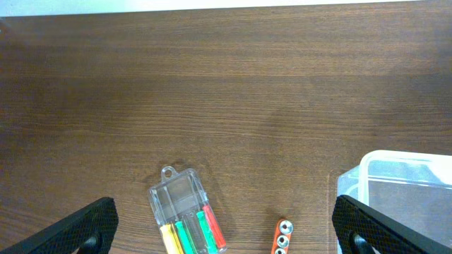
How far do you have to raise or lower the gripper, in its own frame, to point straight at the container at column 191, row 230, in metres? 0.179 metres down
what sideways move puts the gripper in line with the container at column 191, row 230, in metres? 0.046 metres left
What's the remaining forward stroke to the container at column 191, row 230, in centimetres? 13.8 centimetres
